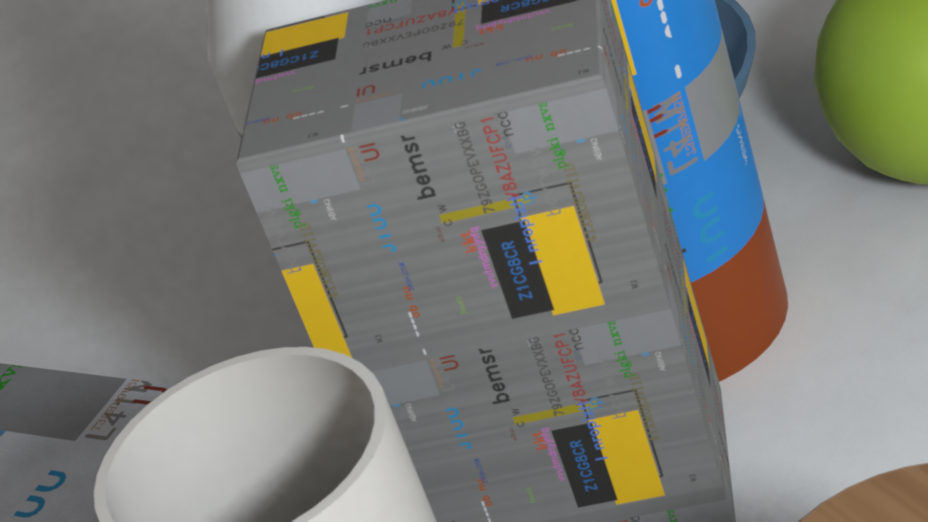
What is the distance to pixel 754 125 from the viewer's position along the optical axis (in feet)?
2.426

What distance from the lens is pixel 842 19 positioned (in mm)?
656

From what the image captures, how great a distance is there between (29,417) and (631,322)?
0.266 m

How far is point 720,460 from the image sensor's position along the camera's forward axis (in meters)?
0.572

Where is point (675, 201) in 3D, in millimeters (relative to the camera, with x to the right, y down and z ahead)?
(62, -17, 592)

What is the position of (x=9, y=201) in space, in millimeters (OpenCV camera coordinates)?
(-192, -25, 856)

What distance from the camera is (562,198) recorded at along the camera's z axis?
1.662 ft

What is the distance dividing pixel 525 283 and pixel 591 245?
2.1 centimetres

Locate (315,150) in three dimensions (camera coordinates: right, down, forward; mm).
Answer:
(-37, -27, 500)

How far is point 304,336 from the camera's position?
715 millimetres

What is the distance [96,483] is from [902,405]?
0.243 meters

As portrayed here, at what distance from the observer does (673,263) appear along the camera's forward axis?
1.845 ft

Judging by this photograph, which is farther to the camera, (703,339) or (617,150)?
(703,339)

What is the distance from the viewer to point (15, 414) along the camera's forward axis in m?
0.709

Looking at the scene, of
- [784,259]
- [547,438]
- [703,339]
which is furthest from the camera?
[784,259]

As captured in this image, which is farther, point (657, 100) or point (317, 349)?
point (657, 100)

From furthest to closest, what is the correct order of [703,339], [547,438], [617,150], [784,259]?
[784,259]
[703,339]
[547,438]
[617,150]

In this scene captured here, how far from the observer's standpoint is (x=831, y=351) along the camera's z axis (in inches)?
24.70

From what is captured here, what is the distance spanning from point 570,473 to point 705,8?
0.138m

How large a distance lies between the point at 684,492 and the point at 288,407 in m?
0.117

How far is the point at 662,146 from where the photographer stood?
1.909 ft

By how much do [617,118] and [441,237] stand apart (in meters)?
0.055

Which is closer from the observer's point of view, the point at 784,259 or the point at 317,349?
the point at 317,349
